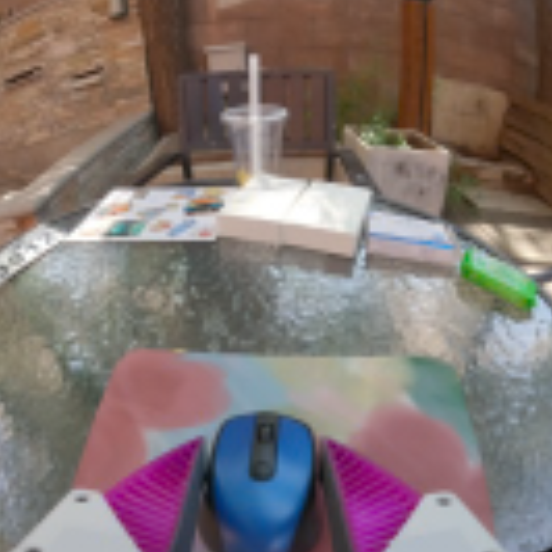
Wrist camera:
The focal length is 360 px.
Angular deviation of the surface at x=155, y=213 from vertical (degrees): 89°
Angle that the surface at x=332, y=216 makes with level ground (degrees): 1°
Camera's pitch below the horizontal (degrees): 37°
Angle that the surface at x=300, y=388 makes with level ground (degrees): 2°
